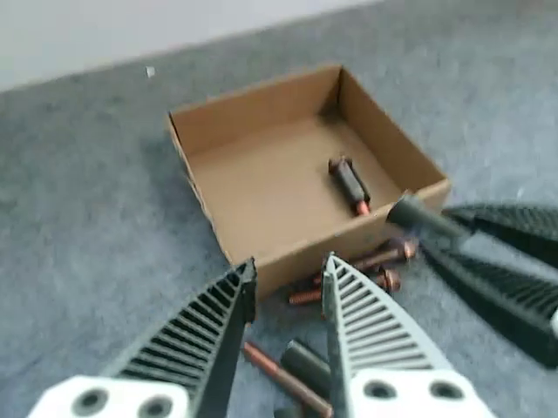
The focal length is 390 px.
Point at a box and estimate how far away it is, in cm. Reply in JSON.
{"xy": [256, 145], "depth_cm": 35.1}
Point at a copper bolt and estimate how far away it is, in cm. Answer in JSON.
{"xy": [256, 356], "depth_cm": 24.3}
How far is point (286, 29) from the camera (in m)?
0.463
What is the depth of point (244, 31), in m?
0.461
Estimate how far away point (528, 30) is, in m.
0.443
